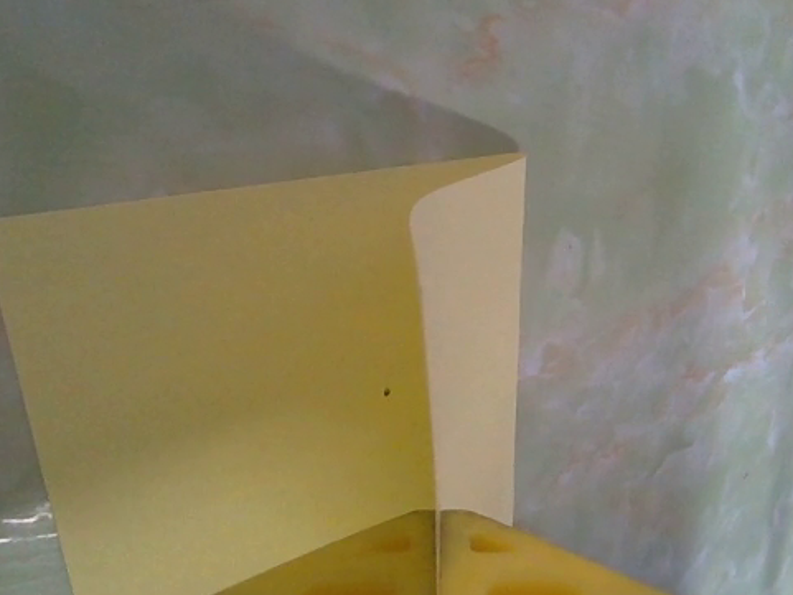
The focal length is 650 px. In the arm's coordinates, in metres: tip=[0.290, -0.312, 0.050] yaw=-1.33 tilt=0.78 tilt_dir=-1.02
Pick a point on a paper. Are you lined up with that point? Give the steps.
Paper: pixel (243, 360)
Spot straight below the gripper: (315, 424)
Gap right in the picture ≈ -0.013 m
Gap up in the picture ≈ 0.017 m
Picture right, in the arm's axes = (cos(yaw), sin(yaw)) = (cos(-1.33), sin(-1.33)) = (0.238, -0.971)
Picture up, in the arm's axes = (-sin(yaw), cos(yaw)) = (0.971, 0.238)
Move = gap right · picture right + gap up · picture up = -0.013 · (0.238, -0.971) + 0.017 · (0.971, 0.238) = (0.013, 0.017) m
Goal = tip + move = (0.290, -0.312) + (0.013, 0.017) = (0.303, -0.295) m
Distance to move = √(0.013² + 0.017²) = 0.021 m
Lined up (within 0.02 m)? 0.021 ≥ 0.02, so no
